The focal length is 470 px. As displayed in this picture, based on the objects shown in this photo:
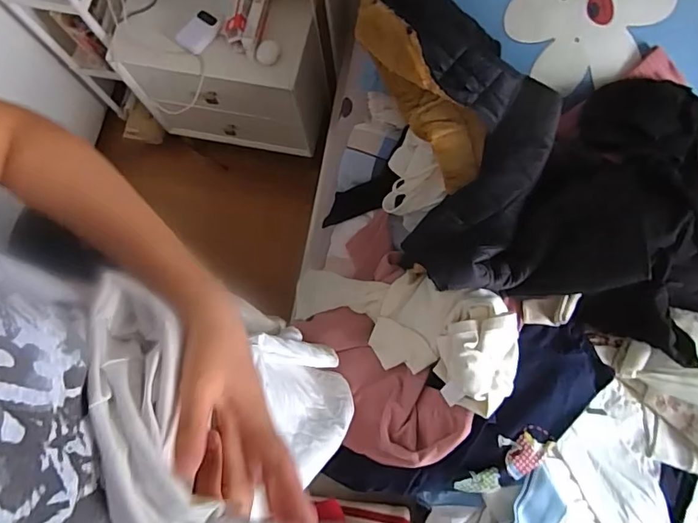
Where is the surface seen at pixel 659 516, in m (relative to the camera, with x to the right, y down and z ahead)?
(0.477, 0.392, 0.709)

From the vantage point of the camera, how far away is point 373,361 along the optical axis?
2.720ft

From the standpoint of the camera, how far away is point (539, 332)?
783 mm

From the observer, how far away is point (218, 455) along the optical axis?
1.228 ft

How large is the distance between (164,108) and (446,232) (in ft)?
2.816

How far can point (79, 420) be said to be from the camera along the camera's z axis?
26.1 centimetres

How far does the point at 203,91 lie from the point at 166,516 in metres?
1.049

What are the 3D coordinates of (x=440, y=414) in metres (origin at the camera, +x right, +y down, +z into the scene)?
(0.143, 0.240, 0.733)

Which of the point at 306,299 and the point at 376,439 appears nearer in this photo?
the point at 376,439

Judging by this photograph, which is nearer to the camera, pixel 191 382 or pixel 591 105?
pixel 191 382

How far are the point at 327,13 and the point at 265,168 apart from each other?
18.72 inches

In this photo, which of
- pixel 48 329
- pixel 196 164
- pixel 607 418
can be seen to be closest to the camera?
pixel 48 329

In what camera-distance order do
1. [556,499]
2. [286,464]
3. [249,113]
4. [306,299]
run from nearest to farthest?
[286,464], [556,499], [306,299], [249,113]

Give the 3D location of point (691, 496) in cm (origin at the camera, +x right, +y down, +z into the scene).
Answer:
(52.7, 36.2, 70.7)

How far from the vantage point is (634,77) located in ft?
2.376

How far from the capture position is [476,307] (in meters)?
0.723

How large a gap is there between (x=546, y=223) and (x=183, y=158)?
110.3cm

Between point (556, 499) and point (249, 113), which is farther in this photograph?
point (249, 113)

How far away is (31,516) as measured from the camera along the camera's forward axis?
20.9 centimetres

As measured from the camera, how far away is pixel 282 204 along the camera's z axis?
1.457m

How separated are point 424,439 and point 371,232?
0.392 meters

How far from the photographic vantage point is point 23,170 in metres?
0.366

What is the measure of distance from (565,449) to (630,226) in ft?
1.166
